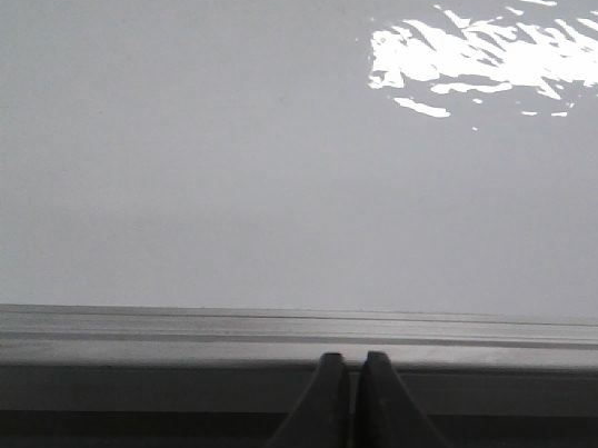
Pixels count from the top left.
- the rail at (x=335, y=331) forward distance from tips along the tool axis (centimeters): 6.4
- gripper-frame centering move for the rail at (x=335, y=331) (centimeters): left by 0.6, down by 2.2
